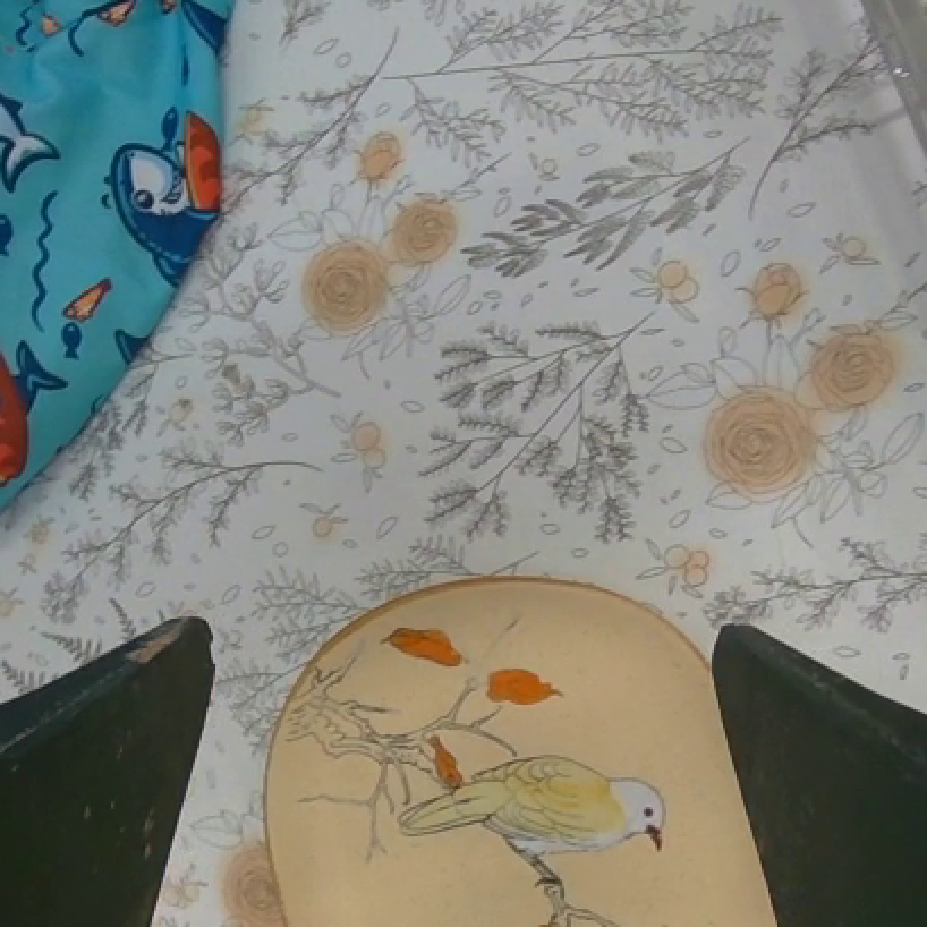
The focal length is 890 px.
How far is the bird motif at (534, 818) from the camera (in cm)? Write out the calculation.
Real size ≈ 4.1 cm
Opposite edges: (523, 855), (554, 755)
Size in pixels = √((554 − 523)² + (855 − 755)²) = 105 px
Distance from the camera = focal length × real size ÷ size in pixels = 890 × 4.1 ÷ 105 = 34.8 cm
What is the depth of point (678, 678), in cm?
31.5
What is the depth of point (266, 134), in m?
0.391
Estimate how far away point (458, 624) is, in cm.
34.2
